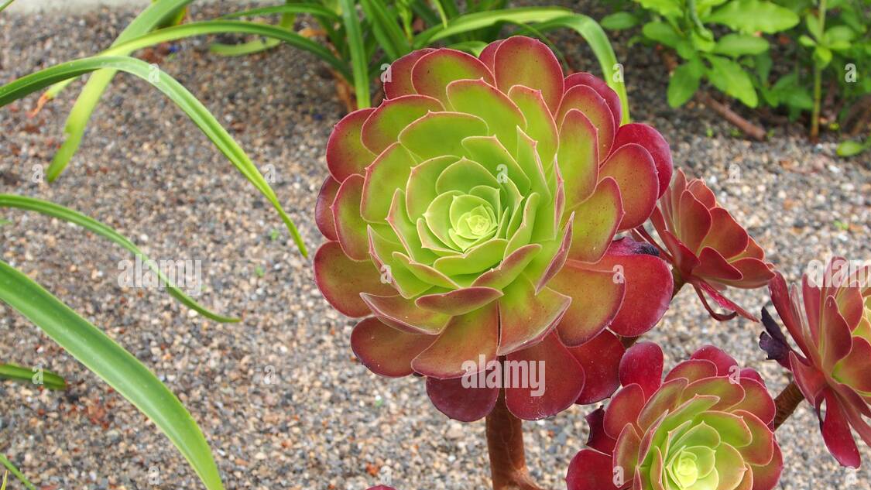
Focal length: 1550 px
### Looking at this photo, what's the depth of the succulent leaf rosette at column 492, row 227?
Approx. 75.0 cm

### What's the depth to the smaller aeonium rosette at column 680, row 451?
Approx. 79.9 cm

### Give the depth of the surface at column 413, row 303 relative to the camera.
Approx. 76.1 cm

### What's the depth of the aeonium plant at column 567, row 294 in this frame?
Approx. 76.6 cm

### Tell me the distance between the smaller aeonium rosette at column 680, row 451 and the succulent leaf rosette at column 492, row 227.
Approx. 15.4 cm

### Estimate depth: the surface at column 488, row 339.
Approx. 75.5 cm

